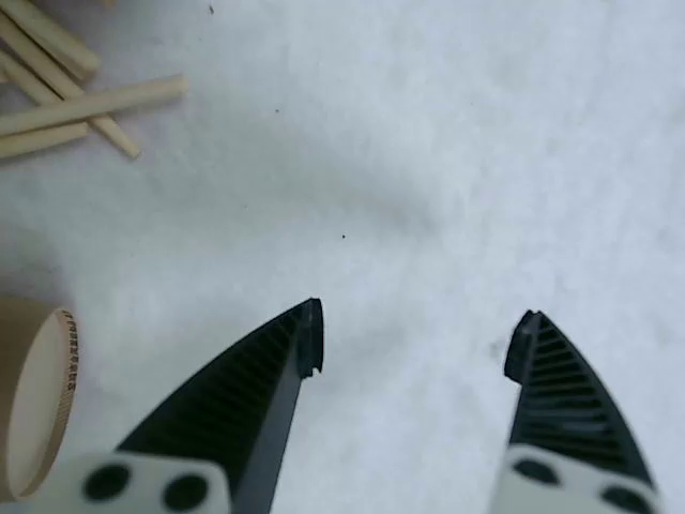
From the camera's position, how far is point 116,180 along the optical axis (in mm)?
151

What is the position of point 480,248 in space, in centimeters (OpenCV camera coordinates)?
(4.3, -0.3, 16.1)

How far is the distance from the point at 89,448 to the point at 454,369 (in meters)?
0.135

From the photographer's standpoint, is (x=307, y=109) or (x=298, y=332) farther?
(x=307, y=109)

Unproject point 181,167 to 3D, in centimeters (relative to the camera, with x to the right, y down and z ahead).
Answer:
(-5.3, -2.8, 15.1)

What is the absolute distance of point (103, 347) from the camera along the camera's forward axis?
165 mm

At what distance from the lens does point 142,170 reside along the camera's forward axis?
151 millimetres

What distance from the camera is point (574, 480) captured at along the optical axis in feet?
0.247

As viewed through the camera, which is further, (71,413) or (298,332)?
(71,413)

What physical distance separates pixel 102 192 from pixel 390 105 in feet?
0.308

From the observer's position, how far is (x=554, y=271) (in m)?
0.164

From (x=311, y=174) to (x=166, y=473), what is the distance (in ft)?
0.327

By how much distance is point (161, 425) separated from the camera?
0.289 feet

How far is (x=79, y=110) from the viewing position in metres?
0.141

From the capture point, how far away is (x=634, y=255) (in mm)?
163

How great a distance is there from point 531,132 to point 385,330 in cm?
8.0

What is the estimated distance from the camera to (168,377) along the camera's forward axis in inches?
6.65

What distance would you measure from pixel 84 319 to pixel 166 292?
29 millimetres

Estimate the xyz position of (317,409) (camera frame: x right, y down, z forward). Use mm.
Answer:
(-12, 55, 174)

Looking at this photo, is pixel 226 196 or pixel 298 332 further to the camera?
pixel 226 196

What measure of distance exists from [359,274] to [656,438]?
0.428ft
